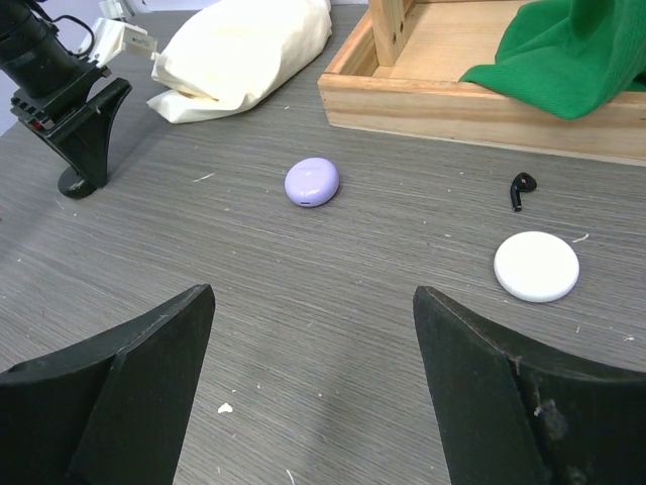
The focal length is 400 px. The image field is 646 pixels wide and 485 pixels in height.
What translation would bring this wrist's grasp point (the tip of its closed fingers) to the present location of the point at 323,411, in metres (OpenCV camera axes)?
(0.006, 0.088, 0.104)

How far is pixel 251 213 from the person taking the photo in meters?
0.37

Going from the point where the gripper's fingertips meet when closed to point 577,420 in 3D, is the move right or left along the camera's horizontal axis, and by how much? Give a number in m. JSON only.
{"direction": "right", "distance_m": 0.040}

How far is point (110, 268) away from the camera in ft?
1.24

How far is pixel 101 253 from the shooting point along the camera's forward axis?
39.3 cm

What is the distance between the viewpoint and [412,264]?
295 mm

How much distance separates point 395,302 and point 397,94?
176 mm

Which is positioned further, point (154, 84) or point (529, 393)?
point (154, 84)

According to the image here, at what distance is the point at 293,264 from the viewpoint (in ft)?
1.06

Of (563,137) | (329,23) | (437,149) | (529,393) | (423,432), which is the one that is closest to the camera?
(529,393)

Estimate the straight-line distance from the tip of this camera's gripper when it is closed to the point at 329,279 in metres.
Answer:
0.16

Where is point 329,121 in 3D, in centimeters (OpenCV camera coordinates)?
(1.2, -12.7, 40.1)

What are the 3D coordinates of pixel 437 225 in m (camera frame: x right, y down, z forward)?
(0.093, -0.016, 0.307)

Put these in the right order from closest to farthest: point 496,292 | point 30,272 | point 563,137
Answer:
point 496,292
point 563,137
point 30,272

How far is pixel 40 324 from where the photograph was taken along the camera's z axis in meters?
0.36

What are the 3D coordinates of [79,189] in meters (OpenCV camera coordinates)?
(-0.270, -0.065, 0.445)

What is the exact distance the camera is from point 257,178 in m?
0.39

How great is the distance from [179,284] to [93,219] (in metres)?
0.16

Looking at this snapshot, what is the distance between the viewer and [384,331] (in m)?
0.27

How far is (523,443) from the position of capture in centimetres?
7.2

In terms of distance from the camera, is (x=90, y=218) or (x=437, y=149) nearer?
(x=437, y=149)

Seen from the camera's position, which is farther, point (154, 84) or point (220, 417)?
point (154, 84)

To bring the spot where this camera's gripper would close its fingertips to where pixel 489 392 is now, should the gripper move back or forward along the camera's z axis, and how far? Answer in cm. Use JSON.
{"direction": "back", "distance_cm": 6.4}

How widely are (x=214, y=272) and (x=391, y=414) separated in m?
0.18

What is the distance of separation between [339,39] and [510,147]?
0.905ft

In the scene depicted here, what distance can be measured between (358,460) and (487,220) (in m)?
0.19

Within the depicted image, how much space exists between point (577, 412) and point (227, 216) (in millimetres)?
344
